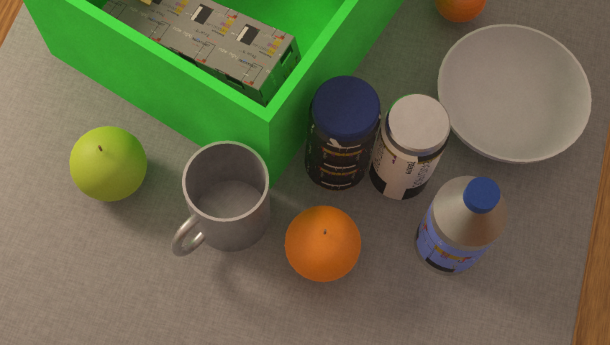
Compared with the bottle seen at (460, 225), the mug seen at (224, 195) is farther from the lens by 13.2 cm.
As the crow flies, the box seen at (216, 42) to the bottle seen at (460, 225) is 30.7 cm.
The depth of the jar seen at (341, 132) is 71.0 cm.
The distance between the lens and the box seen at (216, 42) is 79.6 cm.
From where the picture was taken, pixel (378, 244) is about 82.4 cm away.
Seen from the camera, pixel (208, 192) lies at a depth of 83.5 cm.
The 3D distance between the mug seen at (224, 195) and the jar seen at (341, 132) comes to 18.2 cm.
